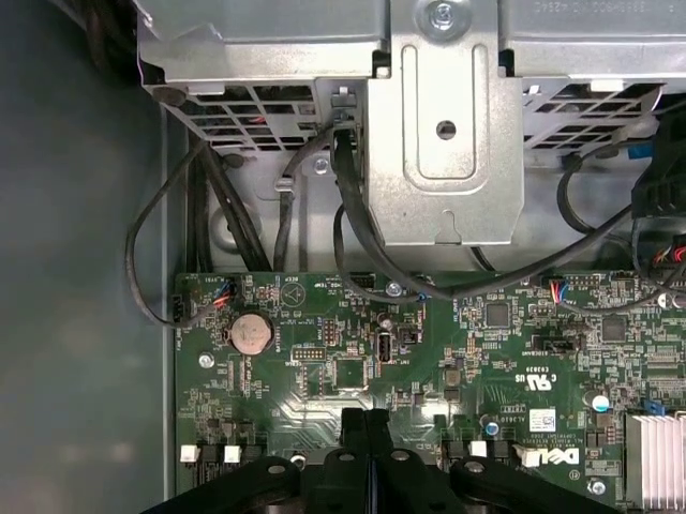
[request] Which is further off, the point at (x=413, y=145) or the point at (x=636, y=132)?
[reply] The point at (x=636, y=132)
[request] I'm wondering how far the point at (x=312, y=46) is from the point at (x=366, y=446). A rough figure will do.
[reply] Approximately 122 mm
[request] Tell me which of the point at (x=371, y=226) and the point at (x=366, y=446) is more distant from the lens.
[reply] The point at (x=371, y=226)
